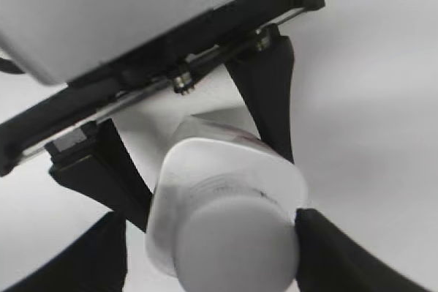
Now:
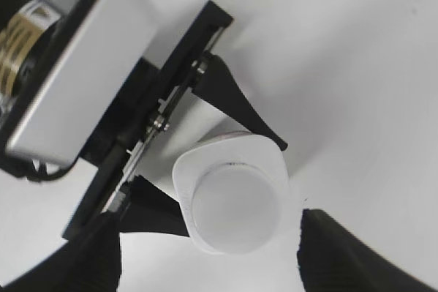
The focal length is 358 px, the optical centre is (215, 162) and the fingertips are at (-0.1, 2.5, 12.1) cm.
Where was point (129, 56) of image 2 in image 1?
out of view
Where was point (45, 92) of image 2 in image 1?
out of view
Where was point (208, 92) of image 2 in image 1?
[252, 76]
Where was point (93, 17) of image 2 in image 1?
out of view
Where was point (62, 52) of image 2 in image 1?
out of view
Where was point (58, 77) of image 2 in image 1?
out of view
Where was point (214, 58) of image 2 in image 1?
[283, 40]
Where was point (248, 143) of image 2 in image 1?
[277, 169]
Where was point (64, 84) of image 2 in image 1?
out of view
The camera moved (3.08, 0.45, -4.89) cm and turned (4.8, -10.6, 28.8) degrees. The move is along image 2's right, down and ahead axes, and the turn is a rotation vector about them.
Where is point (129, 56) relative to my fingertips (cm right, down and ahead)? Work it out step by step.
In image 1: out of view, so can't triangulate
Estimated depth: about 12.7 cm
Right of the camera = (x - centre x) * depth / focal length = (129 - 215) * 12.7 / 358 = -3.1 cm
Down from the camera = (y - centre y) * depth / focal length = (56 - 162) * 12.7 / 358 = -3.8 cm
From the fingertips = (right, down, depth) - fingertips = (-3.1, -3.8, 12.7) - (-0.1, 2.5, 12.1) = (-3.0, -6.3, 0.6) cm
Between the fingers? no
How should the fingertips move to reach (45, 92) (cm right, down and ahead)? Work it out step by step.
In image 1: out of view, so can't triangulate
Estimated depth: about 12.1 cm
Right of the camera = (x - centre x) * depth / focal length = (45 - 215) * 12.1 / 358 = -5.7 cm
Down from the camera = (y - centre y) * depth / focal length = (92 - 162) * 12.1 / 358 = -2.4 cm
From the fingertips = (right, down, depth) - fingertips = (-5.7, -2.4, 12.1) - (-0.1, 2.5, 12.1) = (-5.6, -4.9, 0.0) cm
Between the fingers? no
